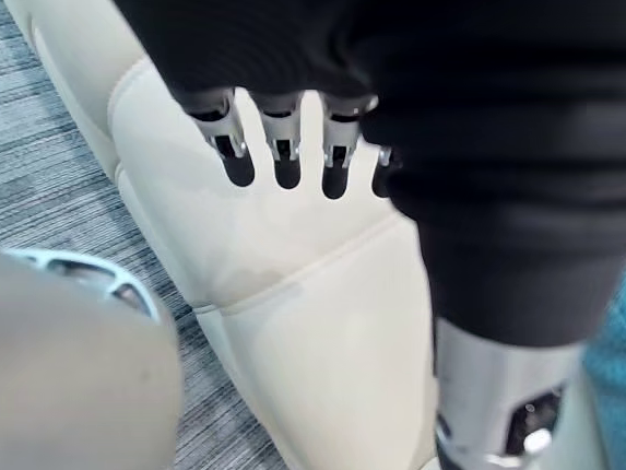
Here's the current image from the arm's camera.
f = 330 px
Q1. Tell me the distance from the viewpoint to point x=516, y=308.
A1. Approx. 5.6 cm.

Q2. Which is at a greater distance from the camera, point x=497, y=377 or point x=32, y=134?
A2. Point x=32, y=134.

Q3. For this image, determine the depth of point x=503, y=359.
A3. Approx. 6.2 cm.

